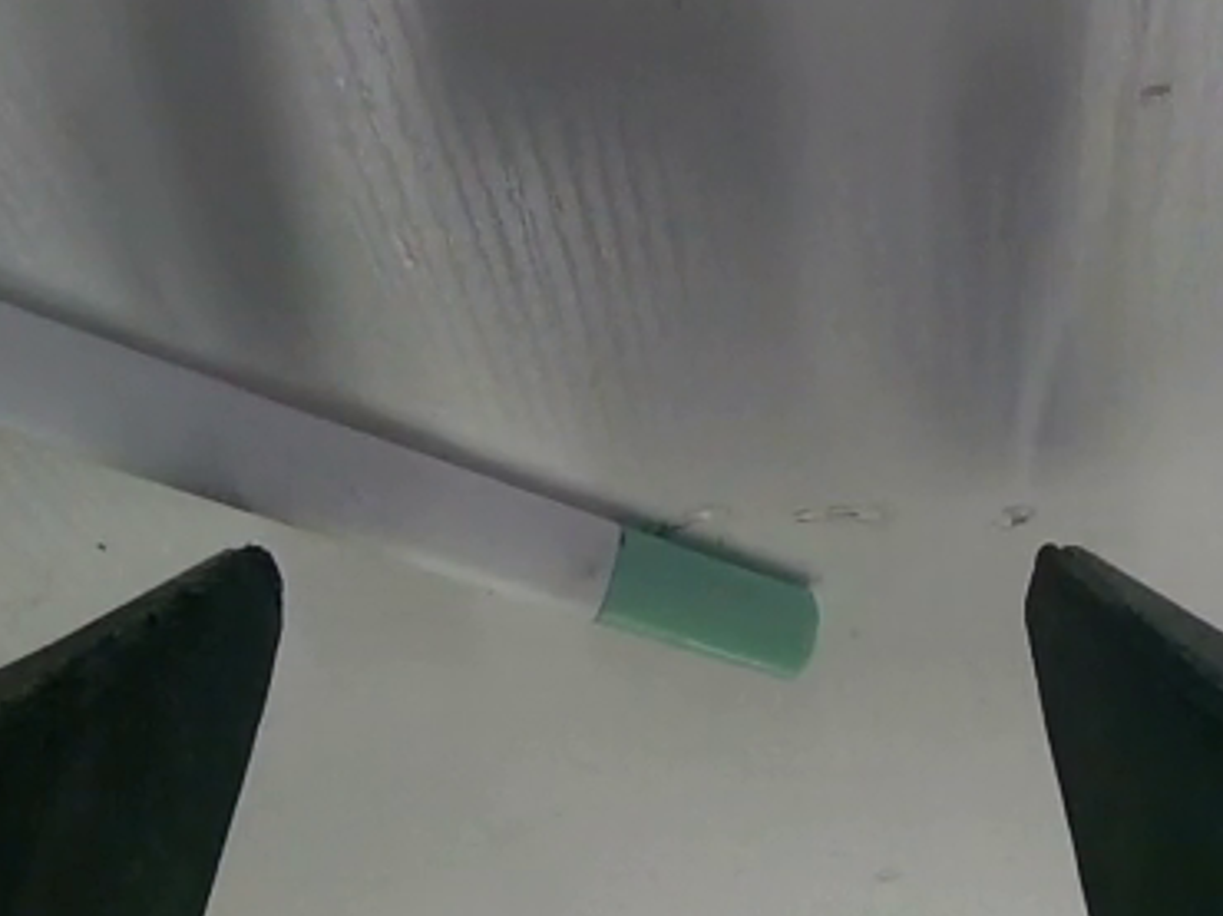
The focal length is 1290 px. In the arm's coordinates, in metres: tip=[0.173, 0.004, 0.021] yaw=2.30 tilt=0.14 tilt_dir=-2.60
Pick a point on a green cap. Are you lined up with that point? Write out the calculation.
Green cap: pixel (702, 603)
Spot straight below the gripper: (658, 473)
Gap right in the picture ≈ 0.005 m
Gap up in the picture ≈ -0.017 m
Picture right, in the arm's axes = (cos(yaw), sin(yaw)) = (cos(2.30), sin(2.30)) = (-0.666, 0.746)
Picture up, in the arm's axes = (-sin(yaw), cos(yaw)) = (-0.746, -0.666)
Move = gap right × picture right + gap up × picture up = 0.005 × (-0.666, 0.746) + (-0.017) × (-0.746, -0.666) = (0.009, 0.015) m
New position = tip + move = (0.173, 0.004) + (0.009, 0.015) = (0.182, 0.019) m
Distance to move = √(0.009² + 0.015²) = 0.017 m
Lined up (within 0.02 m)? 0.017 < 0.02, so yes
